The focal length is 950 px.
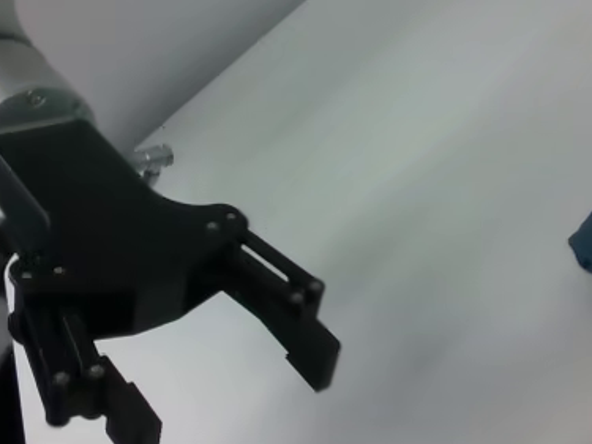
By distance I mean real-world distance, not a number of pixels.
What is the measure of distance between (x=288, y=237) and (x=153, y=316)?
0.25m

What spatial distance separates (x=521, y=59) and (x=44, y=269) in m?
0.34

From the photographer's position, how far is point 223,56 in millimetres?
834

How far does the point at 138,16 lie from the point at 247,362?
1.305 feet

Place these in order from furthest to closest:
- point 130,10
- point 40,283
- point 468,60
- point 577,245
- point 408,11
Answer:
point 130,10
point 408,11
point 468,60
point 577,245
point 40,283

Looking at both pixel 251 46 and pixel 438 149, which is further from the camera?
pixel 251 46

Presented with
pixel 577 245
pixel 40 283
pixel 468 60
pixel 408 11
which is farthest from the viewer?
pixel 408 11

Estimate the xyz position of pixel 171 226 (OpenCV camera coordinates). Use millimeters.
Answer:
(-42, 2, 324)

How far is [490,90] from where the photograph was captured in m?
0.54

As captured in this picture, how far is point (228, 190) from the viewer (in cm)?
65.4

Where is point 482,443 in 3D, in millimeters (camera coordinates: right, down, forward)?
(72, 85, 377)

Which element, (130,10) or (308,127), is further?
(130,10)

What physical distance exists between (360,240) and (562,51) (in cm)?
15.1

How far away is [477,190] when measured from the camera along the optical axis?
48.6cm

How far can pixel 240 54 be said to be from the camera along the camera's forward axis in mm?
839

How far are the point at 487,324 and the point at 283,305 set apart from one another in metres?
0.13

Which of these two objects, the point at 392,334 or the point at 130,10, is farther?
the point at 130,10

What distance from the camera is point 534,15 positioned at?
56.6cm

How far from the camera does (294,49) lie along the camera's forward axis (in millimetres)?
747

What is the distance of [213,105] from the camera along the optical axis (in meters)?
0.77

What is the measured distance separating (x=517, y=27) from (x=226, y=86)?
287 millimetres

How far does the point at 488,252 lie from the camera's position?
0.45m

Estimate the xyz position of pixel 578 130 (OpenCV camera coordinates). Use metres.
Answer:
(0.138, -0.045, 0.470)
